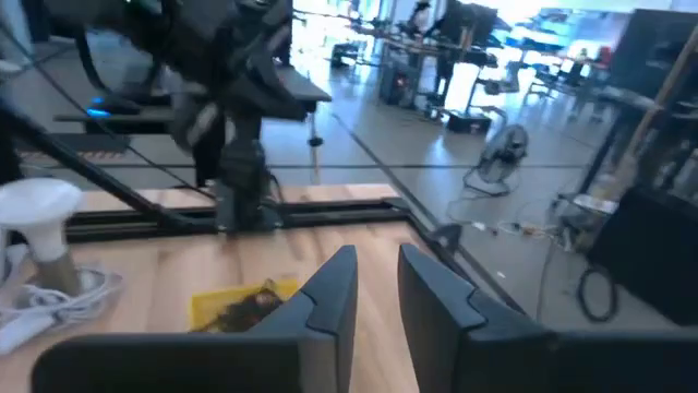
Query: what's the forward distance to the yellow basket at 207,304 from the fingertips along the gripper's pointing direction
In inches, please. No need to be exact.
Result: 12
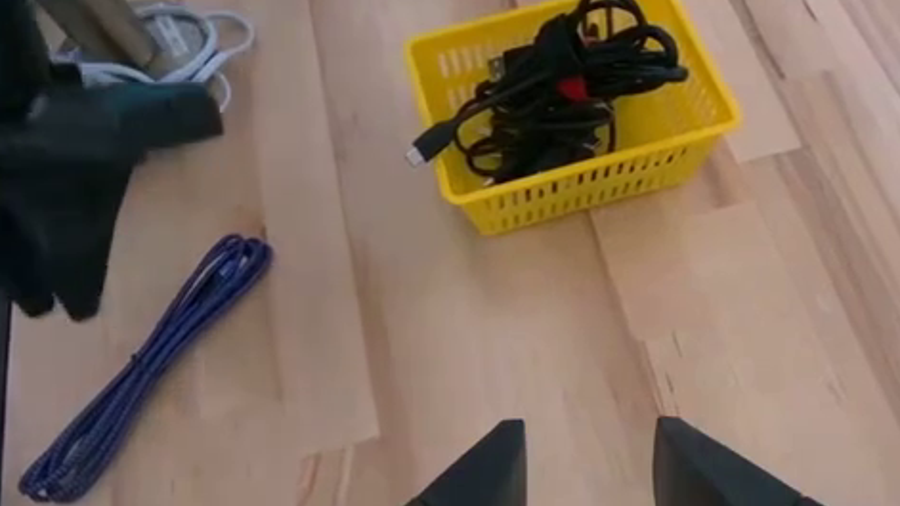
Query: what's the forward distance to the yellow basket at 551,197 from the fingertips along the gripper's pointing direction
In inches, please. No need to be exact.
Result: 9
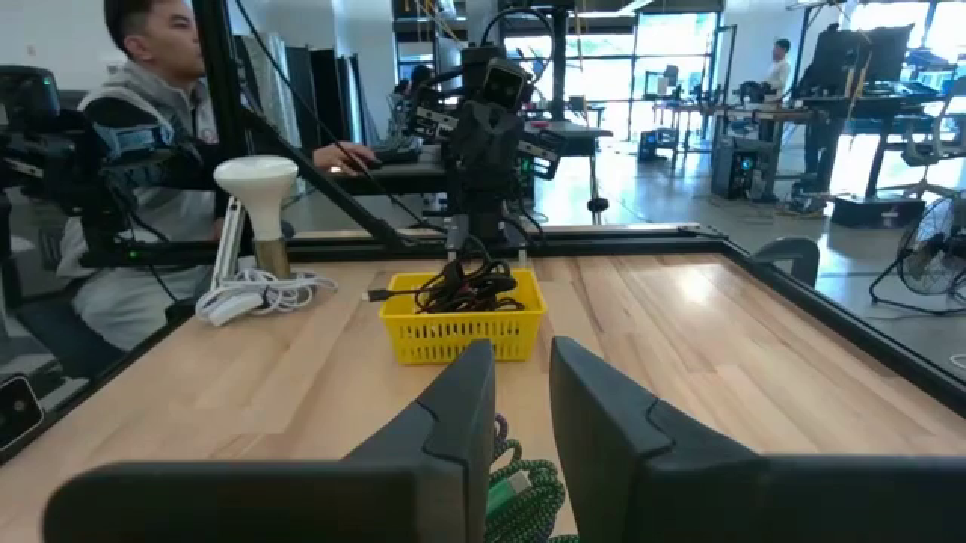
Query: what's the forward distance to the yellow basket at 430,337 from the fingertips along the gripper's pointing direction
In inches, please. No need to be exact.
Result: 12
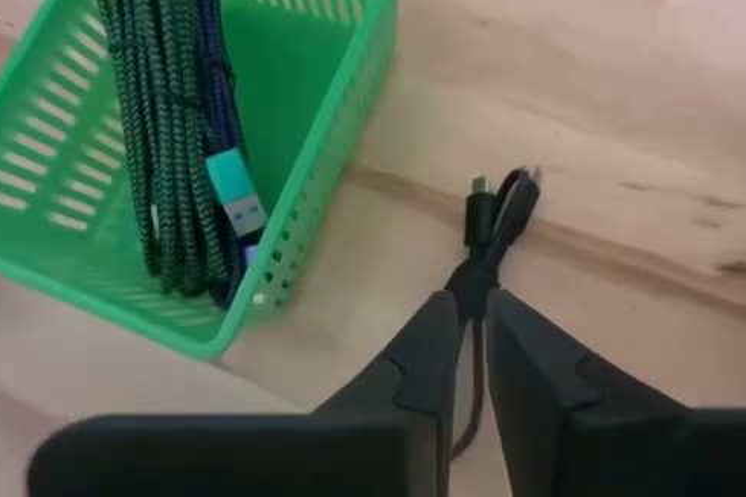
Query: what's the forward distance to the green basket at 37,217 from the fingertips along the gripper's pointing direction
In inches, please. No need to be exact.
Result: 3
